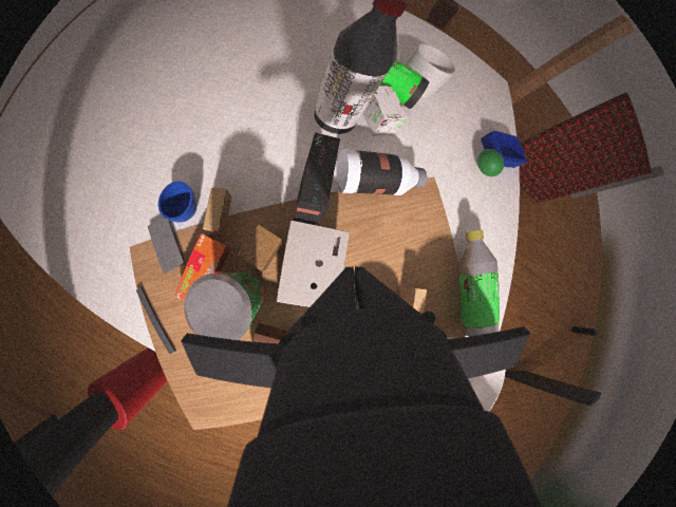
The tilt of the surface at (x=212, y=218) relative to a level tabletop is 0°.
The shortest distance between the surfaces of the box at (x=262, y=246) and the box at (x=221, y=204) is 0.041 metres.
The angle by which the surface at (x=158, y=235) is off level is 0°.
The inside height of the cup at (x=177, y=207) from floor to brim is 0.039 metres.
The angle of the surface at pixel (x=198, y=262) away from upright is 90°.
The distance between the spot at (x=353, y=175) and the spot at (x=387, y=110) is 0.127 metres.
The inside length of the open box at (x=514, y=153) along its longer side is 0.109 metres.
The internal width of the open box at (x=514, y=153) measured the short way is 0.054 metres.
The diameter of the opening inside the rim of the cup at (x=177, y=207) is 0.042 metres.
